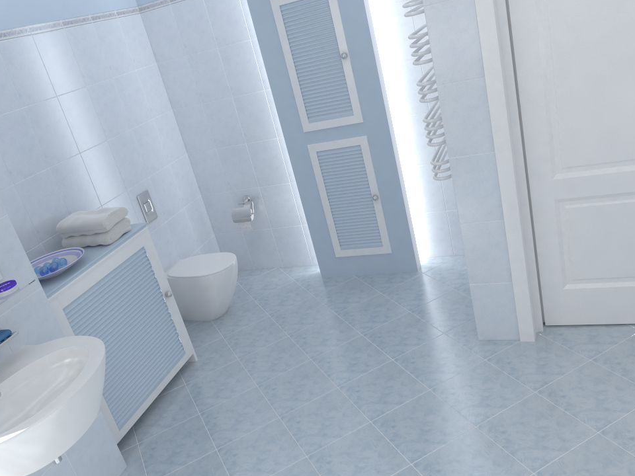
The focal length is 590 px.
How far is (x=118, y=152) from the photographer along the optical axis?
3674mm

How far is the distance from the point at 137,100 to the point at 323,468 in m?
2.64

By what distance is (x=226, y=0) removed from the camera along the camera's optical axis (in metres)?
3.74

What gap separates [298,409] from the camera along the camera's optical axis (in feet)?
9.51

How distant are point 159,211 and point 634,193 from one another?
2.84m

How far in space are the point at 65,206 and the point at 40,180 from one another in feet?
0.68

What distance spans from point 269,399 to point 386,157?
162 centimetres

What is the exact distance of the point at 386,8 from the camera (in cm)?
345

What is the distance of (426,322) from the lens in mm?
3333

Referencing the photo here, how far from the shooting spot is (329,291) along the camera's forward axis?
13.0 ft

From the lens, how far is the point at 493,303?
9.66 feet

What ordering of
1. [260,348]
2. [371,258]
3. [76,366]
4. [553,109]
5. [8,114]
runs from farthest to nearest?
[371,258], [260,348], [8,114], [553,109], [76,366]

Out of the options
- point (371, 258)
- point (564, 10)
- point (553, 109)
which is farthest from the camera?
point (371, 258)

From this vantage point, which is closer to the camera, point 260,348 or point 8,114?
point 8,114

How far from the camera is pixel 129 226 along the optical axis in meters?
3.15

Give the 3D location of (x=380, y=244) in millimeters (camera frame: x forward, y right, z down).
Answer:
(3921, 417, 46)

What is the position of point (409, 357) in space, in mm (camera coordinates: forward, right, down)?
(3068, 482, 627)

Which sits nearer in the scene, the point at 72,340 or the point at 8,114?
the point at 72,340

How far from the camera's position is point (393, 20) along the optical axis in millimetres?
3473

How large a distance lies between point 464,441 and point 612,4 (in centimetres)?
186

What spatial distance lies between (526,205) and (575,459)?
1116mm

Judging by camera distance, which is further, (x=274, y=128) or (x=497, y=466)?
(x=274, y=128)

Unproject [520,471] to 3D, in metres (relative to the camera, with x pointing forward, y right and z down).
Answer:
(2.24, 0.77, 0.89)
